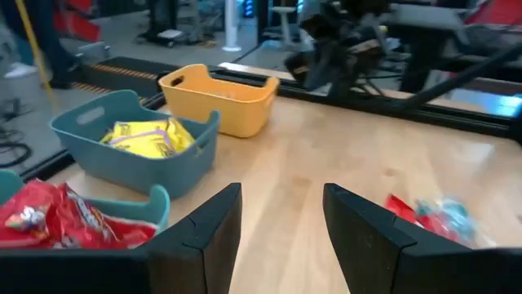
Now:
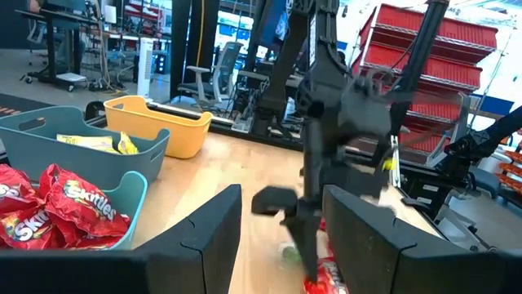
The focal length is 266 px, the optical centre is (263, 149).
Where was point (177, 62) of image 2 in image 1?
[262, 4]
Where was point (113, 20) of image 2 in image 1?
out of view
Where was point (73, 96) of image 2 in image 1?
[173, 52]
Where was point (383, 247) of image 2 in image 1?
on the gripper
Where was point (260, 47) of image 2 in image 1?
out of view
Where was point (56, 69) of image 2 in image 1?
[157, 27]
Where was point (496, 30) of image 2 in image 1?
out of view
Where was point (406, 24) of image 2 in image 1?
out of view
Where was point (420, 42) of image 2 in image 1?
out of view
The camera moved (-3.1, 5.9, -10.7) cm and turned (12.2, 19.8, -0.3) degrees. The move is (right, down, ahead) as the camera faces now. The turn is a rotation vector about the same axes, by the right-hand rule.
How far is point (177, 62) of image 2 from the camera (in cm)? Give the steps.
Match in image 1: (262, 4)
Lens distortion: small
Corrected for the turn = (262, 4) rotated by (-12.2, -19.8, 0.3) degrees = (171, 65)
Parallax in x = 171 - 177 = -6 px, too small to triangulate
Depth: about 327.2 cm
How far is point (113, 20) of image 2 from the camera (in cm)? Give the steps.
Match in image 1: out of view, so can't triangulate
Depth: about 380.1 cm
